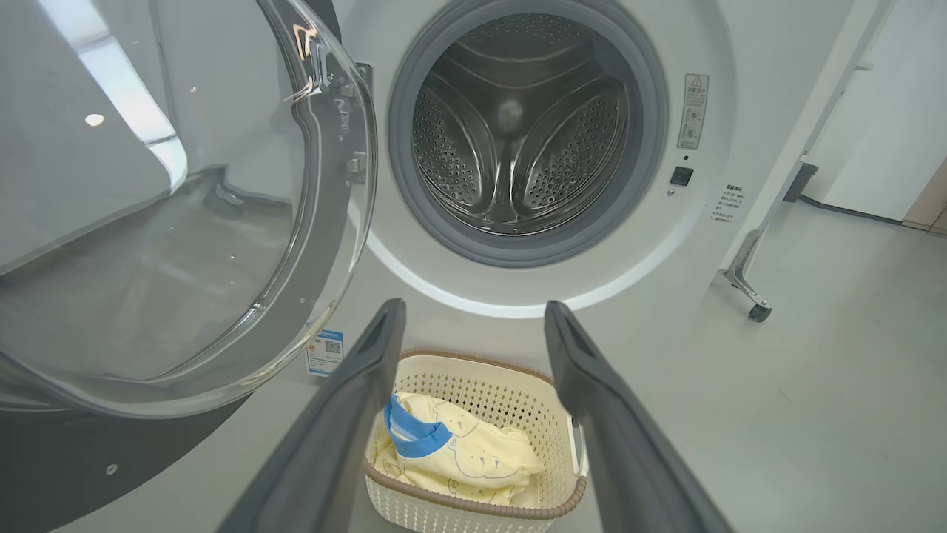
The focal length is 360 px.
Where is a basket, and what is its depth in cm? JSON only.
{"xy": [498, 389], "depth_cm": 57.5}
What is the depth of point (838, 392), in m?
0.83
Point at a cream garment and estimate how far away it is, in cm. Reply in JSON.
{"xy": [468, 460], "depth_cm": 46.2}
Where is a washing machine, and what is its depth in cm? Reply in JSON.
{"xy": [527, 217], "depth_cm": 51.1}
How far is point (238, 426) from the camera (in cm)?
54.6
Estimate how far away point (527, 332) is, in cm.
54.0
